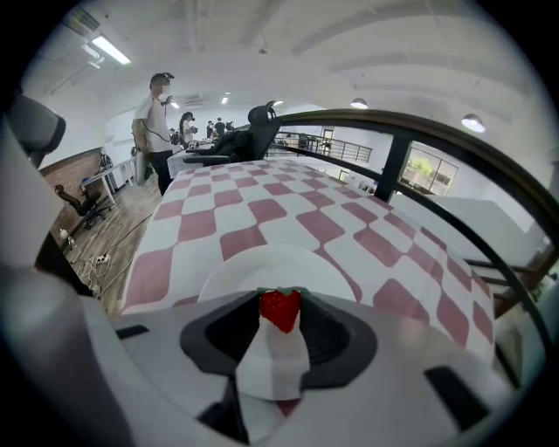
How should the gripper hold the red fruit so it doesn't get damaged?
Close the jaws gently around its sides and avoid squeezing hard.
In three-dimensional space, how far apart are the plate at (254, 267) and the small red strawberry at (281, 310) in mm?
59 mm
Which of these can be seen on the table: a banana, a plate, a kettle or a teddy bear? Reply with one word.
Plate
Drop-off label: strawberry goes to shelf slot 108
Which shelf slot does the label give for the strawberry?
Slot 108
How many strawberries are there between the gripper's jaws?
Just one
